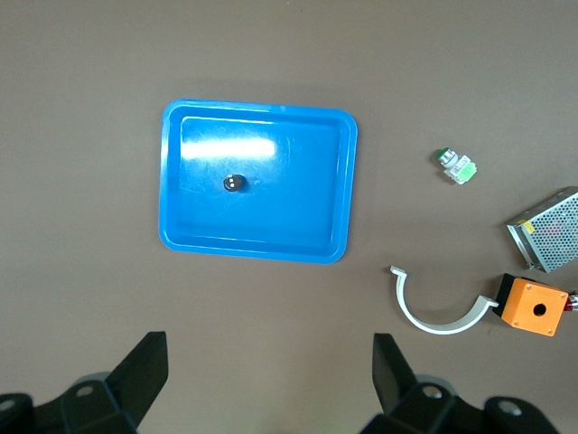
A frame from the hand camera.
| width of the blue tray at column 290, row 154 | 13.2 inches. |
